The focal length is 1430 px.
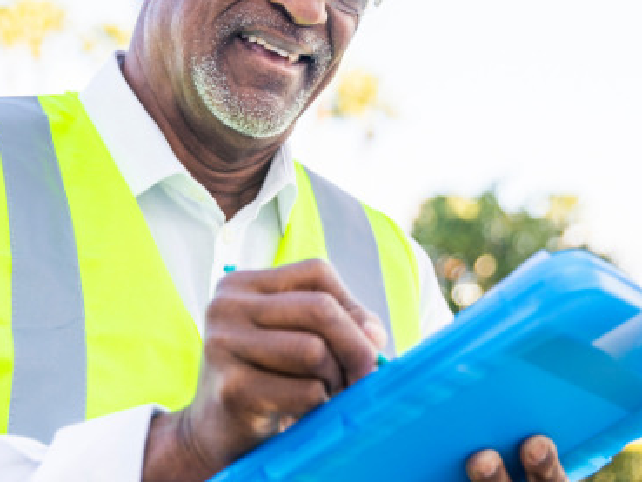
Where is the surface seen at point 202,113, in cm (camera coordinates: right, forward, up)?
(-16, 197, 18)

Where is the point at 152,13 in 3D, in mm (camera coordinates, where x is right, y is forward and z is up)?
(-244, 2057, 330)

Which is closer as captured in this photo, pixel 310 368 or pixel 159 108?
pixel 310 368

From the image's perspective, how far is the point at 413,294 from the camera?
2.29 metres

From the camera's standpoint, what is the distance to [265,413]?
117 centimetres

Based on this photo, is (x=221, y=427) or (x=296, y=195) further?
(x=296, y=195)

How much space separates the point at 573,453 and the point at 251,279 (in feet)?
1.36

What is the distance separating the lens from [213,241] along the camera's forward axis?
2.07m

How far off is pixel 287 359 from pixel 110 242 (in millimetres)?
740

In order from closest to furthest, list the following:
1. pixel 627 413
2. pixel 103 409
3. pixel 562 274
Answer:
pixel 562 274
pixel 627 413
pixel 103 409

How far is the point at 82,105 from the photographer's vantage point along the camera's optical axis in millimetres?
2065

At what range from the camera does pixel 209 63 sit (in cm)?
192

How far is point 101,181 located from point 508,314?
2.98ft

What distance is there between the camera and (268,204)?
2208 millimetres

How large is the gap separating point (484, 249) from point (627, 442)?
14.7 m

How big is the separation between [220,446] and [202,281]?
0.83 metres

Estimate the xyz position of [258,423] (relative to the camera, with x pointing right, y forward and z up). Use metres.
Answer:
(-0.05, 1.18, -0.15)

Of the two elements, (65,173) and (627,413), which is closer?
(627,413)

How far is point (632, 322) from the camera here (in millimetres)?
1176

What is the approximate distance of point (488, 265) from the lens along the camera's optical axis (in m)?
16.1

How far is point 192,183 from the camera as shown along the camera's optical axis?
2.02m

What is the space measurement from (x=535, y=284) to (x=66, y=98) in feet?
3.68

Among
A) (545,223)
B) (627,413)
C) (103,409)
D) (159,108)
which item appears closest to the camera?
(627,413)
